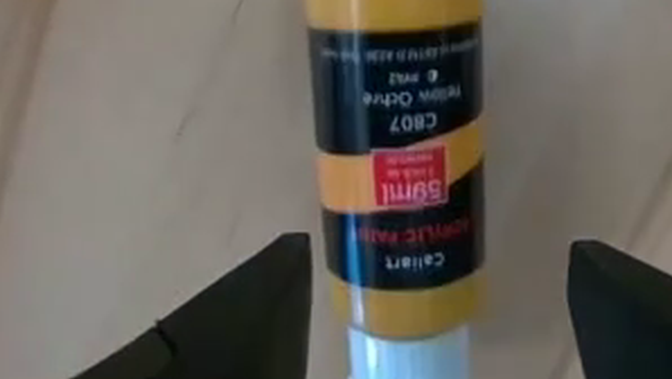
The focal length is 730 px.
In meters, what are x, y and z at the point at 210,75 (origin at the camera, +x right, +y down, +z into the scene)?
(-0.026, -0.024, 0.157)

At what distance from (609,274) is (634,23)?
8.7 cm

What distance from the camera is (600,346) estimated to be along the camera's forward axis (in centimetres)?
9.5

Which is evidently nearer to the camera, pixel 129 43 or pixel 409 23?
pixel 409 23

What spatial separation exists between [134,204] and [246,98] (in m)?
0.035

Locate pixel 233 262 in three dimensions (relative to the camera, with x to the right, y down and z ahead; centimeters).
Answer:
(-2.3, 1.7, 17.2)

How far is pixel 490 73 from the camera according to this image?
15.9 centimetres

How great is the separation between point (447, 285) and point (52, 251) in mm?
89

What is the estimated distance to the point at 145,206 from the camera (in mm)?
166

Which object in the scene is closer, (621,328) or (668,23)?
(621,328)

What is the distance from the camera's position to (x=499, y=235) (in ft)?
0.566

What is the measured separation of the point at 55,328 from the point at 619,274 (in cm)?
13.3

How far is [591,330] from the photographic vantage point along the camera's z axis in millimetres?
97

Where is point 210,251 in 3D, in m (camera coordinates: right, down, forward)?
(-0.028, 0.014, 0.170)

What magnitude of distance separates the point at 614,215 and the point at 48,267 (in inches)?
5.19

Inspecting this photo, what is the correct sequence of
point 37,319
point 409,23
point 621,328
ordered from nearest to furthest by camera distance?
1. point 621,328
2. point 409,23
3. point 37,319

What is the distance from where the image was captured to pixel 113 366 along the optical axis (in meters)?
0.070

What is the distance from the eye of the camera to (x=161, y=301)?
6.85 inches

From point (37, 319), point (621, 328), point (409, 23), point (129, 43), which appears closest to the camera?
point (621, 328)

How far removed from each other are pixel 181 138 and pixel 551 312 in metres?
0.098

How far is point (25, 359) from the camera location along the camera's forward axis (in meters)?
0.178

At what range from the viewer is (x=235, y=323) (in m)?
0.078
